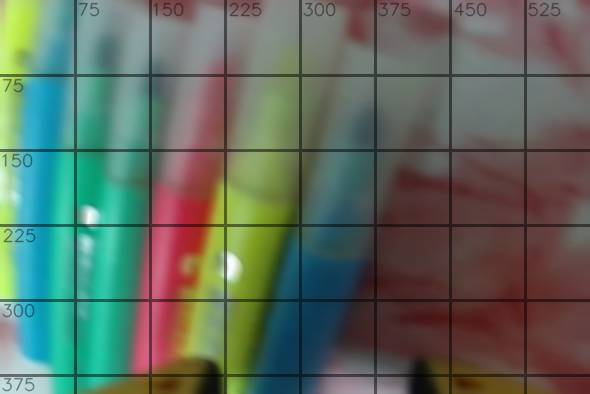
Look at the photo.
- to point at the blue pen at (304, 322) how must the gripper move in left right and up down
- 0.005 m left / 0.011 m up
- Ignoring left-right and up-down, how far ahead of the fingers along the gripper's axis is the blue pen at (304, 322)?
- 0.009 m
